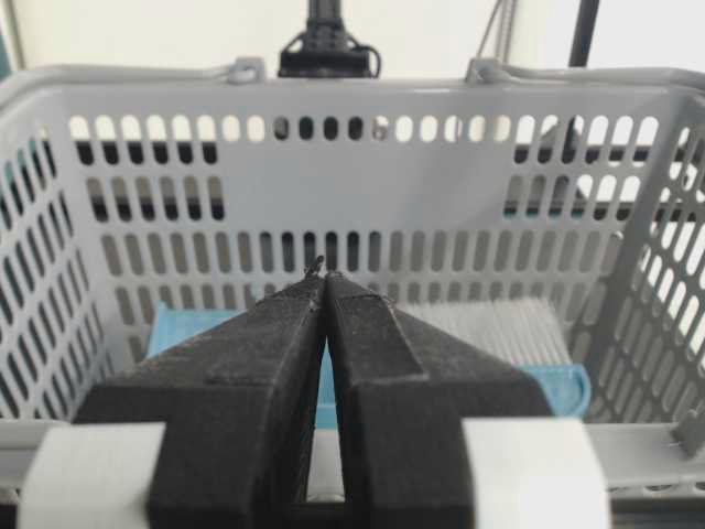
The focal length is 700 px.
Q1. What depth does the camera see the point at <383, 32> at?
A. 73 cm
B. 125 cm
C. 43 cm
D. 214 cm
A1. B

Q2. What distance separates the point at <250, 18> from the camera?
A. 274 cm
B. 600 cm
C. 125 cm
D. 1312 cm
A2. C

Q3. How far into the scene is the point at <238, 22>, counting from the camera?
A. 42 cm
B. 72 cm
C. 126 cm
D. 218 cm
A3. C

Q4. which one is more distant the point at <132, 38> or the point at <194, 81>
A. the point at <194, 81>
B. the point at <132, 38>
A4. B

Q5. How far does the camera sit from the point at <210, 22>?
A. 182 cm
B. 126 cm
C. 86 cm
A5. B

Q6. Tell me how far into the scene the point at <225, 52> sits, measured from the camera.
A. 128 cm
B. 78 cm
A6. A

Q7. how far away is the point at <250, 18> from the point at <238, 22>
A. 2 cm
B. 1 cm
A7. A

